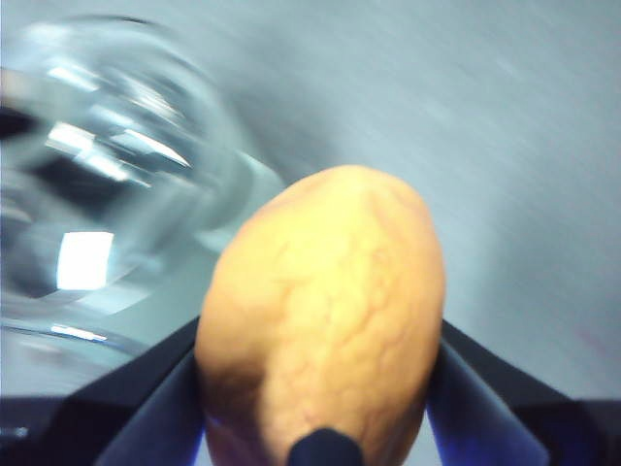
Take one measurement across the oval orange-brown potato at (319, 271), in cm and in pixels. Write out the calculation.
Real size ~ 6.2 cm
Edge pixels: (319, 172), (319, 427)
Size in the image = 427 - 172 = 255 px
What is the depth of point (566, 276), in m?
0.358
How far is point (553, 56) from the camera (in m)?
0.451
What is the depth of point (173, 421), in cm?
10.9
